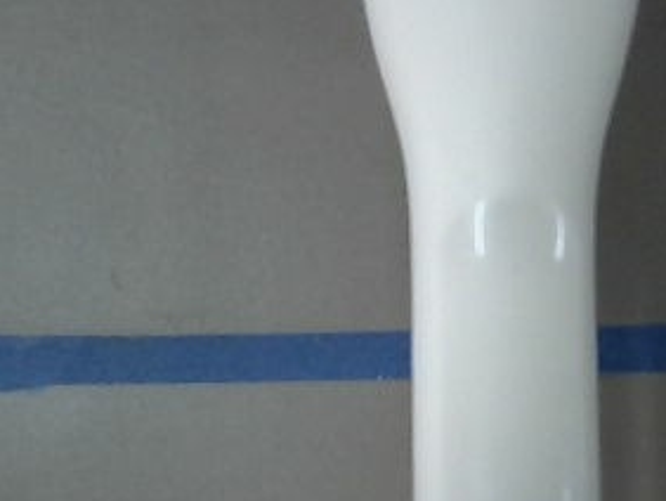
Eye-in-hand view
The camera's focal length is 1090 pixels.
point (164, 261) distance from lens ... 20.7 centimetres.
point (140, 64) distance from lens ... 19.9 centimetres.
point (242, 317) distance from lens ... 20.9 centimetres.
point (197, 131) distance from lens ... 20.2 centimetres.
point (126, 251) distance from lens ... 20.7 centimetres.
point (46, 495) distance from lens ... 21.9 centimetres.
